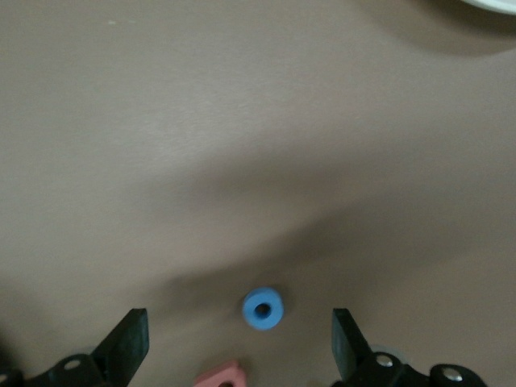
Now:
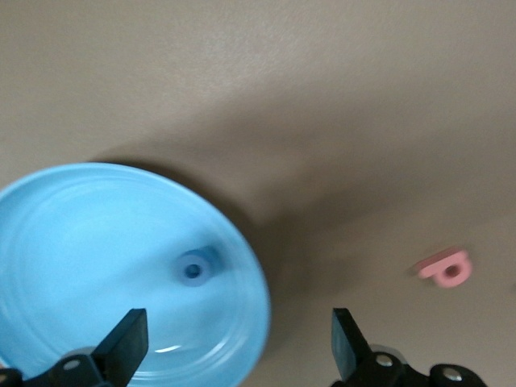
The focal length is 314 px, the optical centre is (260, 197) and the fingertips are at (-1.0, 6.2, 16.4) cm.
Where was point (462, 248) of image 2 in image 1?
[237, 362]
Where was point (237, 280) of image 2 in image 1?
out of view
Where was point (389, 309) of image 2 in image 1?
out of view
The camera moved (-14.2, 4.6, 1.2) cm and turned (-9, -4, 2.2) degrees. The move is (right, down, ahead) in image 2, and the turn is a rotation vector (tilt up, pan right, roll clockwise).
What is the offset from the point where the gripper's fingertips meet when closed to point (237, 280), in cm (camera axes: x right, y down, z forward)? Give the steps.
Match in image 1: out of view, so can't triangulate
Depth by eye ≈ 21.4 cm
Right of the camera = (x − centre x) × depth ÷ focal length = (237 − 260) × 21.4 ÷ 314 = -1.6 cm
Down from the camera = (y − centre y) × depth ÷ focal length = (280 − 197) × 21.4 ÷ 314 = 5.7 cm
From the fingertips = (right, down, depth) − fingertips = (-1.6, 5.7, 21.4) − (-1.0, 6.2, 16.4) = (-0.6, -0.5, 5.0) cm
If I closed now, would that point be between the fingertips? no
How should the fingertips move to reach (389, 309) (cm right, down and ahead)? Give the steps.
Match in image 1: out of view, so can't triangulate
Depth by eye ≈ 23.2 cm
Right of the camera ≈ 9.7 cm
Down from the camera ≈ 8.4 cm
From the fingertips = (right, down, depth) − fingertips = (9.7, 8.4, 23.2) − (-1.0, 6.2, 16.4) = (10.7, 2.2, 6.8) cm
If I closed now, would that point be between the fingertips? no
